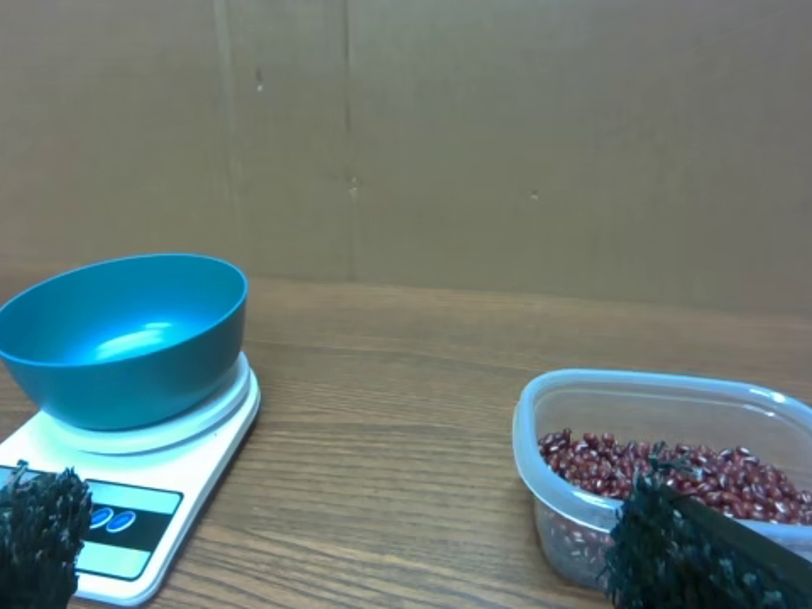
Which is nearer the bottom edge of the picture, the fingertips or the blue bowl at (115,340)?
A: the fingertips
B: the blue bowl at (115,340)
A: the fingertips
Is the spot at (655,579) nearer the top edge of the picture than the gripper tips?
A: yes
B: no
B: no
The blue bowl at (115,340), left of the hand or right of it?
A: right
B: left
B: left
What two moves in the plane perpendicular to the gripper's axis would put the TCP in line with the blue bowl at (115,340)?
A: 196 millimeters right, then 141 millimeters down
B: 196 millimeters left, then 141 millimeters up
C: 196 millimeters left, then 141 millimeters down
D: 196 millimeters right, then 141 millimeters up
C: 196 millimeters left, then 141 millimeters down
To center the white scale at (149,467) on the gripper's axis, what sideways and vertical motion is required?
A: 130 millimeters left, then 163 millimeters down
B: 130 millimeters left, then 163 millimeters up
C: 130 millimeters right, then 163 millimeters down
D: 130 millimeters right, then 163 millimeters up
A: 130 millimeters left, then 163 millimeters down
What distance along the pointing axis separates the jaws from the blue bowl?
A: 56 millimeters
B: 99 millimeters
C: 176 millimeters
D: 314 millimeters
D: 314 millimeters
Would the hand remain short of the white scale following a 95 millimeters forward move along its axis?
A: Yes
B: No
A: Yes
